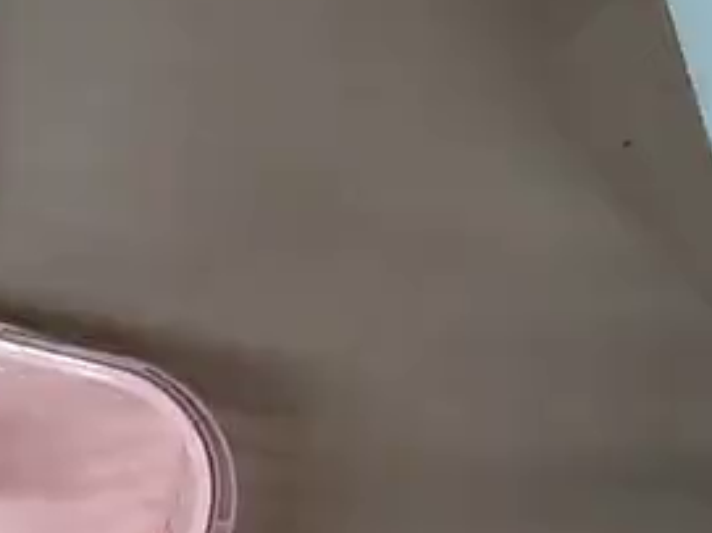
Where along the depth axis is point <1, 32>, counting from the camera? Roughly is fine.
595 mm

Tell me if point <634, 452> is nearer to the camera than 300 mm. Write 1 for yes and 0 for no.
0

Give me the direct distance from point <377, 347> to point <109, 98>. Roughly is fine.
217 mm

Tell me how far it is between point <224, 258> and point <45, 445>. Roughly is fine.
156 mm

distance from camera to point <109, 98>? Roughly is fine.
603 mm

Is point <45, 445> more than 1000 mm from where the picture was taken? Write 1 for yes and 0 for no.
0

